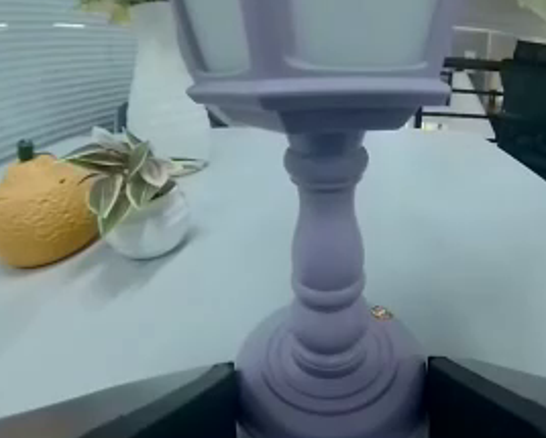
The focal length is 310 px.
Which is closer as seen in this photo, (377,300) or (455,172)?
(377,300)

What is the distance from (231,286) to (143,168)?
8.6 centimetres

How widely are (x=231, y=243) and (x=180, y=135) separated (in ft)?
0.647

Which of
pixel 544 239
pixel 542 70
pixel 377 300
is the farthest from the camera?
pixel 542 70

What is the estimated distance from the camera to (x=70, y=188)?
8.61 inches

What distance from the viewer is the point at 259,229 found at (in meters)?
0.239

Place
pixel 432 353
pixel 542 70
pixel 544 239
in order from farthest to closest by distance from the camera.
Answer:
pixel 542 70 > pixel 544 239 > pixel 432 353

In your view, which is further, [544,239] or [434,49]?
[544,239]

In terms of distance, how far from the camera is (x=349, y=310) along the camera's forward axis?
0.285 ft

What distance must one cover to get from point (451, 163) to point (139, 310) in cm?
37.6

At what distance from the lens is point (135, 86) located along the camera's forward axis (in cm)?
34.3

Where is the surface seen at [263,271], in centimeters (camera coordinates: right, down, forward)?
(-0.6, 3.3, 18.9)

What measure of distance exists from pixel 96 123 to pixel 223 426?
3.474 ft

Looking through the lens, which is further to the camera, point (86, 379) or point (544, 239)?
point (544, 239)

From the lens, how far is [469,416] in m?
0.059

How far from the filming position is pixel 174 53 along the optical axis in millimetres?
333

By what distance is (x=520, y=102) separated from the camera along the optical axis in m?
1.514

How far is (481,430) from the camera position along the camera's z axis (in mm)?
54

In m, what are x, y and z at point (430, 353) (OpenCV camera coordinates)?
(0.068, 0.062, 0.119)

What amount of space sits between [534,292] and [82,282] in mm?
284

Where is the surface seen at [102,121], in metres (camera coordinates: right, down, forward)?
(-0.558, -0.308, 0.941)

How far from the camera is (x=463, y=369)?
0.069 metres

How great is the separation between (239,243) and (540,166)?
1.949 metres
